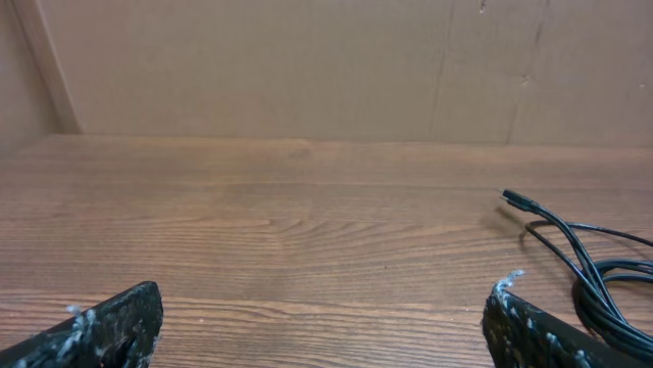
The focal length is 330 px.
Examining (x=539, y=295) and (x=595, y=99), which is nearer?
(x=539, y=295)

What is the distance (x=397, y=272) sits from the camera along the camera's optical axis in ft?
1.092

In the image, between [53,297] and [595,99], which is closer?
[53,297]

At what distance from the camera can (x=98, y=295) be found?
1.003ft

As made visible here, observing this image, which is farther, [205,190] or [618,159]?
[618,159]

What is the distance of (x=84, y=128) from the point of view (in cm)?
62.3

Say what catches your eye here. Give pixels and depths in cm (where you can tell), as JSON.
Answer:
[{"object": "cables", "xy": [587, 260]}, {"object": "brown cardboard wall", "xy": [305, 61], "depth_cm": 55.3}]

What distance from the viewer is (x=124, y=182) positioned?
1.578ft

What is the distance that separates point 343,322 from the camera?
0.927 feet

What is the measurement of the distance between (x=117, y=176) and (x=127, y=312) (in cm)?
50.1

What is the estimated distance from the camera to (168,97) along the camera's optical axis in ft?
1.935

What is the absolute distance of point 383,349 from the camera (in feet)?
0.858

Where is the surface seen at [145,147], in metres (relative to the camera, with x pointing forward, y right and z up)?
(0.586, -0.324, 0.066)

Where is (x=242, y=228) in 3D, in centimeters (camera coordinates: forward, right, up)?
(39.2, -10.1, -5.2)

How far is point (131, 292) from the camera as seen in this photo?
0.270 feet

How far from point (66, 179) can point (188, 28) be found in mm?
297

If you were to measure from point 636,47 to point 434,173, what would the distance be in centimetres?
38.7

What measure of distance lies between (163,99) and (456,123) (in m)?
0.528
